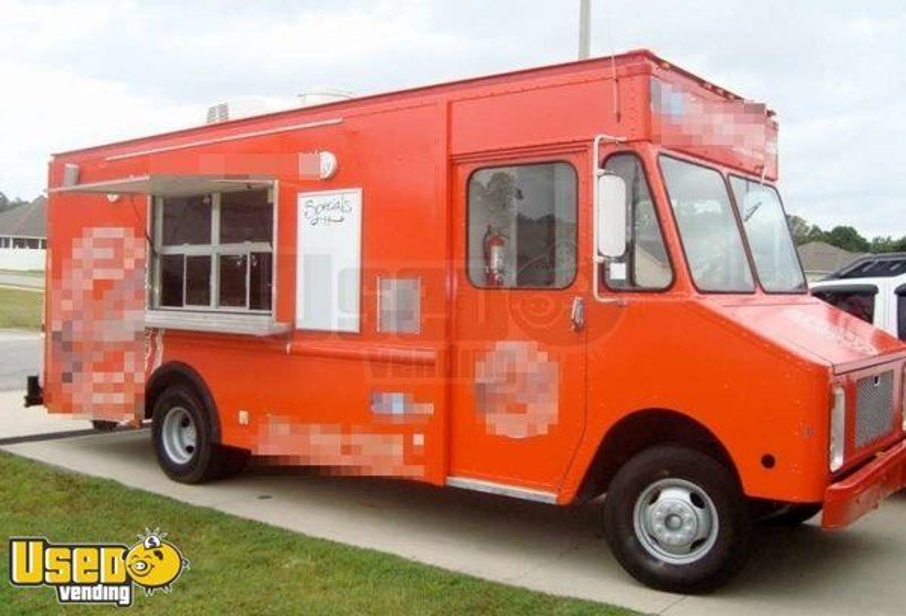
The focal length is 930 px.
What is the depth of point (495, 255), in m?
5.676
